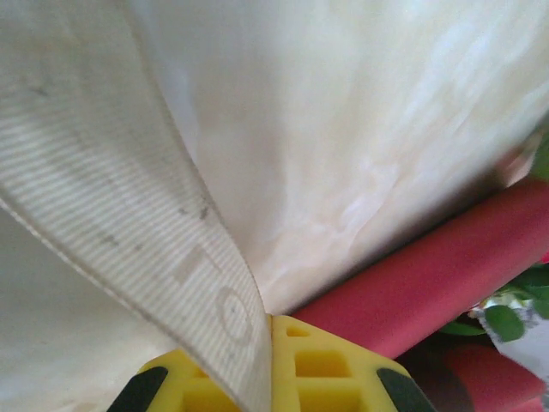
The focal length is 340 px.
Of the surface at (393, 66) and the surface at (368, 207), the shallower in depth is the surface at (393, 66).
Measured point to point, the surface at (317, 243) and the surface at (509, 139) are 111 mm apart.
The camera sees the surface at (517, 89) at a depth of 121 mm.
